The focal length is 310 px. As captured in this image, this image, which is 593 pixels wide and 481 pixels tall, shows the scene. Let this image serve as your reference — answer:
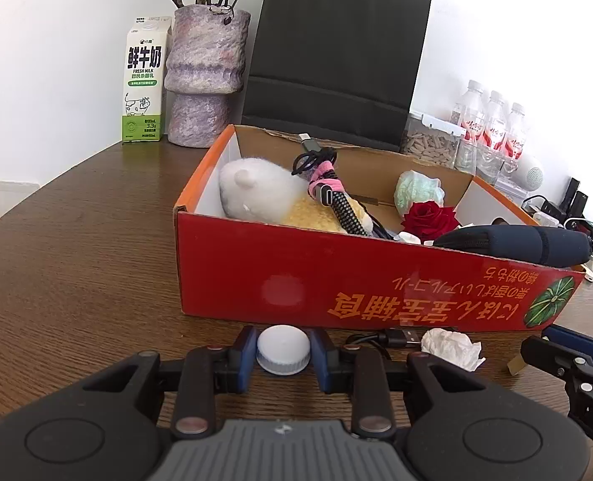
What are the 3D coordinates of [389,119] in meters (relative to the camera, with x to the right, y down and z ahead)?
(0.148, -0.192, 0.455)

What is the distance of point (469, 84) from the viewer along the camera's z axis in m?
0.487

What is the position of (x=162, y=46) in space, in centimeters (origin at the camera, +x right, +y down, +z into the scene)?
(-21.9, -32.9, 41.6)

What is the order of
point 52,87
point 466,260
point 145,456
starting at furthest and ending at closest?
point 52,87 → point 466,260 → point 145,456

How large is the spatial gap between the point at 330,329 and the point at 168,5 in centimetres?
63.9

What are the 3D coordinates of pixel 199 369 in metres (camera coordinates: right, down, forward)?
(-0.028, 0.037, 0.081)

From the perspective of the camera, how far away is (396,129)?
1.517ft

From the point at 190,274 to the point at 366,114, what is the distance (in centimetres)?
40.3

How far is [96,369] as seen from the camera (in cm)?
13.0

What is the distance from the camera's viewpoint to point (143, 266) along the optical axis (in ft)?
0.696

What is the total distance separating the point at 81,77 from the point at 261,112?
448 millimetres

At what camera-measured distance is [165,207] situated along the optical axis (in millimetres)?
295

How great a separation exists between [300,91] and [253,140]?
16.1 centimetres

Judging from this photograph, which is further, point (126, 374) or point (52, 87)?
point (52, 87)

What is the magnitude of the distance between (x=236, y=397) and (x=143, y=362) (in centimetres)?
7.2

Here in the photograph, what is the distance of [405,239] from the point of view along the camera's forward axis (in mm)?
278

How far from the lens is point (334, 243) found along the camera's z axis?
0.497 ft

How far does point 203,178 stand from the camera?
18.5cm

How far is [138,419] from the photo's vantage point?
0.174ft

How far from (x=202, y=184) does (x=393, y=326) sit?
5.91 inches

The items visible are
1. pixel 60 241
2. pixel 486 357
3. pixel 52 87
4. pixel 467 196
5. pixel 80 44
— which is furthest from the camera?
pixel 52 87

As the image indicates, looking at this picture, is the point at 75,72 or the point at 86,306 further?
the point at 75,72

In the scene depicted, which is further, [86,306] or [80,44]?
[80,44]
